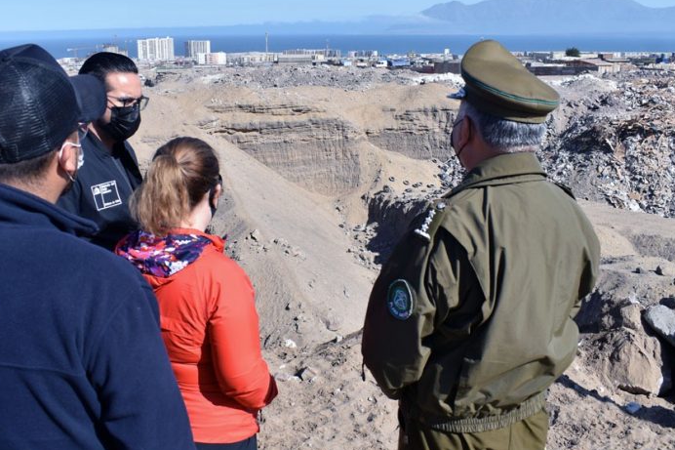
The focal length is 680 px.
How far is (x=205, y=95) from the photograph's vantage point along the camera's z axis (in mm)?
18397

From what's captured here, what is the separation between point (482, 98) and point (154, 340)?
4.88 ft

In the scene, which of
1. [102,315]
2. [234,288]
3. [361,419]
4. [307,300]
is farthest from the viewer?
[307,300]

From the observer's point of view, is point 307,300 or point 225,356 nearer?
point 225,356

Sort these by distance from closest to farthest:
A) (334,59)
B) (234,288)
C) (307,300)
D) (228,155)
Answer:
(234,288)
(307,300)
(228,155)
(334,59)

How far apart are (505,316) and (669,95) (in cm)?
2627

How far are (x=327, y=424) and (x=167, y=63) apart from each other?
59675 mm

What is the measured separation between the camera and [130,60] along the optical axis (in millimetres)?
4120

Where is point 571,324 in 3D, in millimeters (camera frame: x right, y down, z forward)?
(944, 402, 2792)

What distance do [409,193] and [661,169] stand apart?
6208 millimetres

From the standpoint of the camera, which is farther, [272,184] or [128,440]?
[272,184]

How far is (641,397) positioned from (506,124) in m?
4.83

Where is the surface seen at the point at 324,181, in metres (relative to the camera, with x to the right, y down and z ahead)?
(-0.37, -1.23, 18.87)

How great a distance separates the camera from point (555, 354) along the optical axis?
2.57 m

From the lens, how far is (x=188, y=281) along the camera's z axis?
2354mm

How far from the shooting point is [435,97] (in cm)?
2081

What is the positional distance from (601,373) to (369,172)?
12621 millimetres

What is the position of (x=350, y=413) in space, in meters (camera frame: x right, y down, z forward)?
(0.10, 1.44, 5.25)

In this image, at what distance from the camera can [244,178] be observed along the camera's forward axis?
1535 cm

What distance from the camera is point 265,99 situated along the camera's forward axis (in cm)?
1815

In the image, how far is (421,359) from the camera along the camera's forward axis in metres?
2.46

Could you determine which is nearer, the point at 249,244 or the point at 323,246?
the point at 249,244

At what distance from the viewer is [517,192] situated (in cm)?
246
